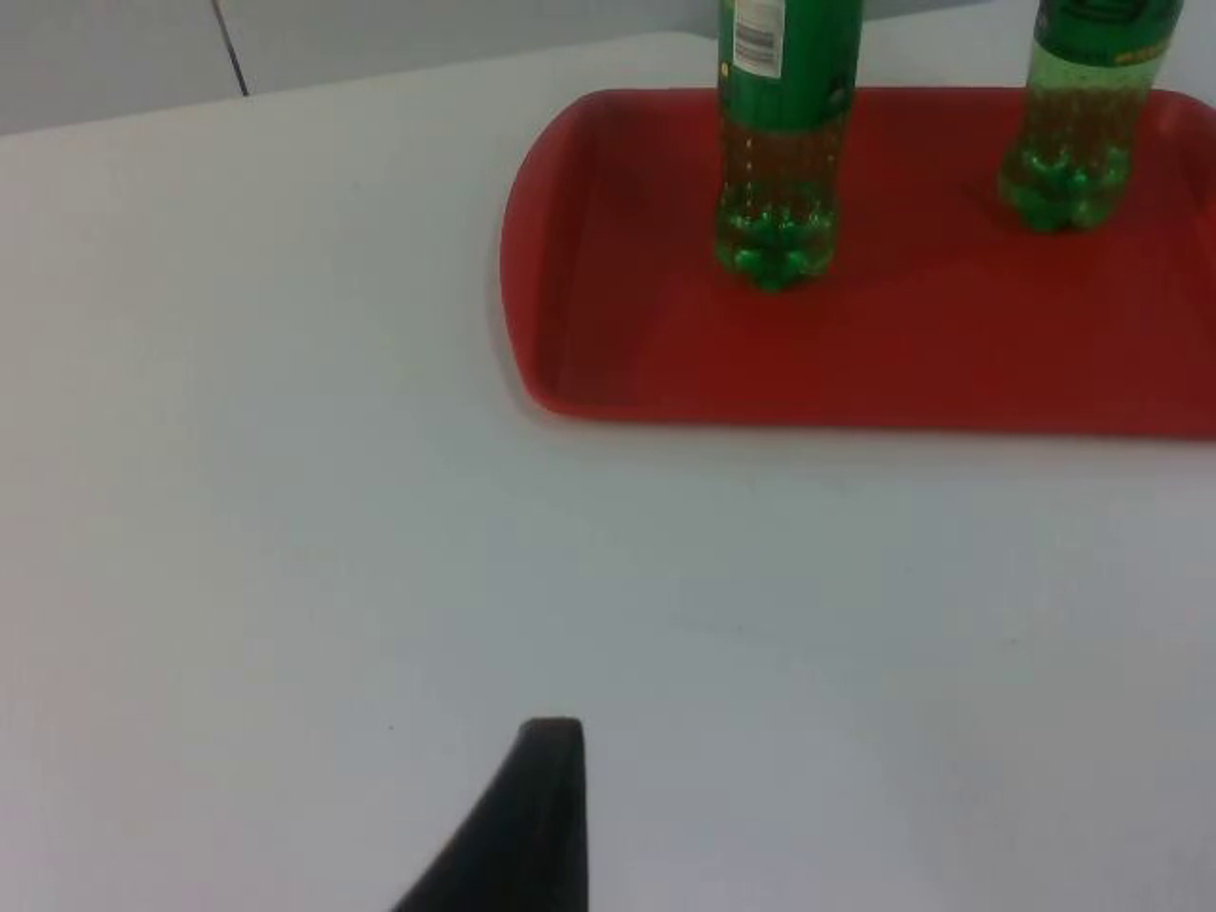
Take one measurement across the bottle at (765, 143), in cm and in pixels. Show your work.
Real span ≈ 5.3 cm
Edge pixels: (723, 142), (840, 146)
Apparent span = √((840 - 723)² + (146 - 142)²) = 117 px
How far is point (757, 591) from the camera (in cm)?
46.8
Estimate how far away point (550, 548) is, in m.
0.487
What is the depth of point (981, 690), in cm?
43.6
